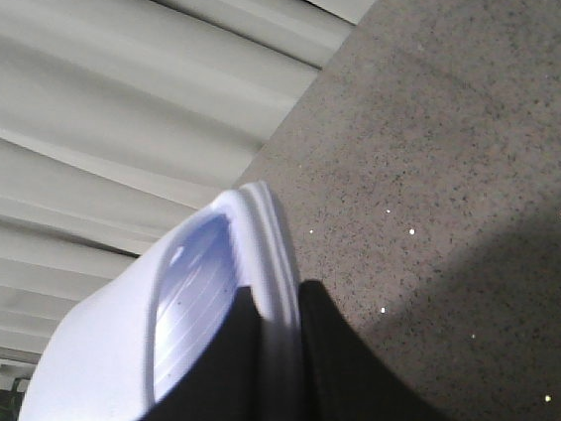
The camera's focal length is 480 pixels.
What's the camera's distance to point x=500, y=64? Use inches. ~12.9 in
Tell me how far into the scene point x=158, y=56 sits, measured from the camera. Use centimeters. ~60.4 cm
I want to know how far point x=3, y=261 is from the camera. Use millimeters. ~1024 mm
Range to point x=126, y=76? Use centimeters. ~66.9 cm
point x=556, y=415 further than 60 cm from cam no
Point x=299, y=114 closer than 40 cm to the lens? no
